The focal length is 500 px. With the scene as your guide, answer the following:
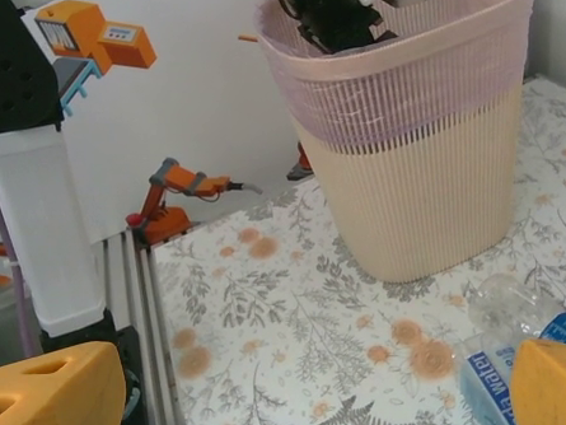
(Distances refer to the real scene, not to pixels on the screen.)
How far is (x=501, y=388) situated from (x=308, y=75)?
30.1 centimetres

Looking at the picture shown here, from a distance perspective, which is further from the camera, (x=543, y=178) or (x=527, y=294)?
(x=543, y=178)

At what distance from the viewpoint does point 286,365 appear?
0.55m

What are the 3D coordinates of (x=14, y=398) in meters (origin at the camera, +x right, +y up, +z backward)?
(-0.038, -0.026, -0.074)

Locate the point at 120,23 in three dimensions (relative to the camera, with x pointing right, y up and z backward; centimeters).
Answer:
(-21.3, 24.8, -65.4)

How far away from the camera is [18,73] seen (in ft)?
1.14

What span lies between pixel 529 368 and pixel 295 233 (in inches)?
24.51

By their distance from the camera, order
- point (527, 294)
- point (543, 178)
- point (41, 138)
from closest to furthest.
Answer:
point (41, 138)
point (527, 294)
point (543, 178)

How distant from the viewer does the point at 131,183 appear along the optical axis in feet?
2.59

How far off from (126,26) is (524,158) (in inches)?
22.65

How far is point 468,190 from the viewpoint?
0.51 m

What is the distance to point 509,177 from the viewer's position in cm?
53.1

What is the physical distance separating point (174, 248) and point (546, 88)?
0.65 meters

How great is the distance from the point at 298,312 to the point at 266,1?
0.35m

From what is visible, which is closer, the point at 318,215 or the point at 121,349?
the point at 121,349

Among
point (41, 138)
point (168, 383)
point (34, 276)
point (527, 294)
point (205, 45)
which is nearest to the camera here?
point (41, 138)

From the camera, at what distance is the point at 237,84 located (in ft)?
2.47

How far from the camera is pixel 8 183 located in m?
0.38

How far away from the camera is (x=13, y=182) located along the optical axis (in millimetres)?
384

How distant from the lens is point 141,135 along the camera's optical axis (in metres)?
0.75

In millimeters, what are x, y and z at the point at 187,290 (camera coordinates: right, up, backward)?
(-126, -104, -685)

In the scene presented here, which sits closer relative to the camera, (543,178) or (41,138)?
(41,138)

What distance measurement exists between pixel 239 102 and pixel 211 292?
29.2cm
